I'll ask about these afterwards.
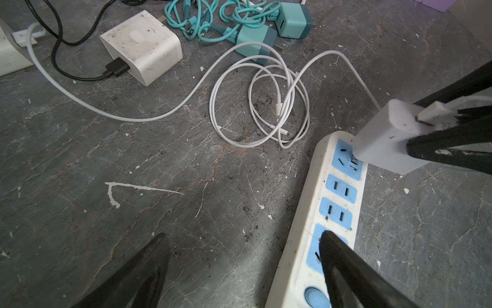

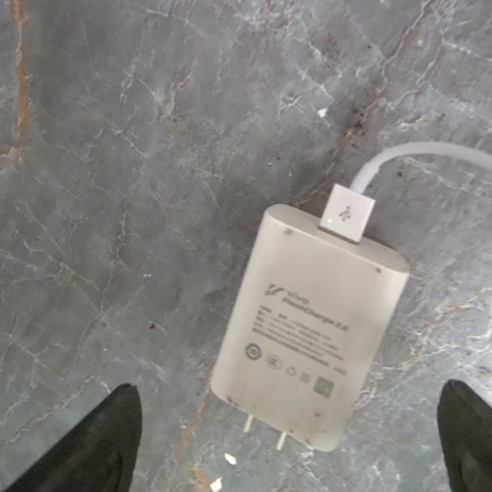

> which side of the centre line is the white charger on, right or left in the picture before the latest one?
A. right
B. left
B
